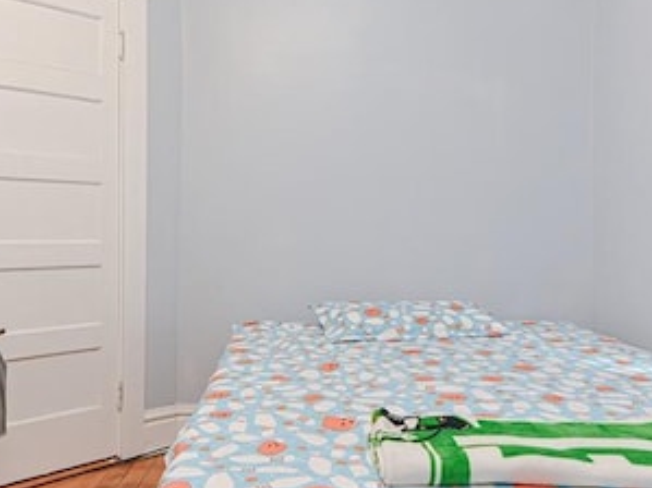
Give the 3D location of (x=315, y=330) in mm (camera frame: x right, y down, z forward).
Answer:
(-51, 348, 2860)

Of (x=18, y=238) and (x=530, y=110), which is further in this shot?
(x=530, y=110)

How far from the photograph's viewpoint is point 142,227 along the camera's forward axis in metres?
3.03

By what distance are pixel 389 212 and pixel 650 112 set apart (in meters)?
1.13

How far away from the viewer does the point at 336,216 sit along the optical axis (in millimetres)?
3239

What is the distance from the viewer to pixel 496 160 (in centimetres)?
326

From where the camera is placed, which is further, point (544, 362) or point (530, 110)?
point (530, 110)

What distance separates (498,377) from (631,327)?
108cm

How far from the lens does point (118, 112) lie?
2.97 m

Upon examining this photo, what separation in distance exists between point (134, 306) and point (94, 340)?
22cm

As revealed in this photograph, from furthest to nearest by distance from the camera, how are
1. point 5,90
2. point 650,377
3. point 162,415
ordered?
point 162,415, point 5,90, point 650,377

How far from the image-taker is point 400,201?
325cm

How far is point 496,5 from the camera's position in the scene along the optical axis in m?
3.24

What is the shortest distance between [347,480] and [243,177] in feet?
7.00

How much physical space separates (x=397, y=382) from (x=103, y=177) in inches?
63.5

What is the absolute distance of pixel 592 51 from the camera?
10.7ft

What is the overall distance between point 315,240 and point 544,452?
205 centimetres

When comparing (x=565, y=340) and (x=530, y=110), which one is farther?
(x=530, y=110)

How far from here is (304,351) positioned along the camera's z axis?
7.96ft

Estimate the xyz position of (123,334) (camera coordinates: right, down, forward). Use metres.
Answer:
(-0.89, 0.39, 3.01)

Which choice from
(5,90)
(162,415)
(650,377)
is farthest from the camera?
(162,415)

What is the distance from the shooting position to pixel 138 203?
3017 millimetres

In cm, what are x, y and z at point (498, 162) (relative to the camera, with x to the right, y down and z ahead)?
(78, -38, 326)
